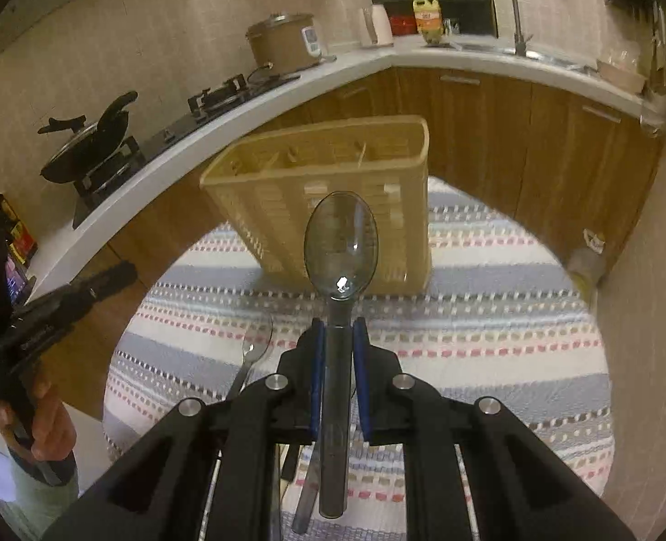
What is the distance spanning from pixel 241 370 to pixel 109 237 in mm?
409

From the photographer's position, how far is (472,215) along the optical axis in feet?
1.016

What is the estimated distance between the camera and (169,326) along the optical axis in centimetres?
32.7

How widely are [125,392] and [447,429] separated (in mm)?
398

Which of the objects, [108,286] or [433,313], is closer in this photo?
[108,286]

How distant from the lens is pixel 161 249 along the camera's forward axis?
1.732 ft

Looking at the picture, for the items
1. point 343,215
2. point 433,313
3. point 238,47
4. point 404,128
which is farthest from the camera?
point 238,47

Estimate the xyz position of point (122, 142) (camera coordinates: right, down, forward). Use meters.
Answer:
(-0.622, -0.367, 0.585)

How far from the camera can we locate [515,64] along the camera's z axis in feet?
1.790

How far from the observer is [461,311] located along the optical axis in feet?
0.799

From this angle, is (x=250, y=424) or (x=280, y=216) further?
(x=280, y=216)

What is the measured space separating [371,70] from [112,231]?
2.923 ft

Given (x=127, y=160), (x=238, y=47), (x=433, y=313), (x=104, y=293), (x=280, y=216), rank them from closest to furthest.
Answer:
(x=104, y=293) < (x=280, y=216) < (x=433, y=313) < (x=127, y=160) < (x=238, y=47)

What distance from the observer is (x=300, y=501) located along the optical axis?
17.1 cm

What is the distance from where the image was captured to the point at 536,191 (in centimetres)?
83.0

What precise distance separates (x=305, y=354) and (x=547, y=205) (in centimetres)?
114.9

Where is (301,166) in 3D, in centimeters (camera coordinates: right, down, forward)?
(-3.1, -10.2, 26.2)

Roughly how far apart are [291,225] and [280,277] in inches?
3.89

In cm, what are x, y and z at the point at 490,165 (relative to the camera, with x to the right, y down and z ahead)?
(60.5, -39.8, 90.1)

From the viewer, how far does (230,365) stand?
0.890 feet

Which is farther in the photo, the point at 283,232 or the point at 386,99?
the point at 386,99

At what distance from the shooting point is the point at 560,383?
16.9 centimetres

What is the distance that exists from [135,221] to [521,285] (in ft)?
2.090
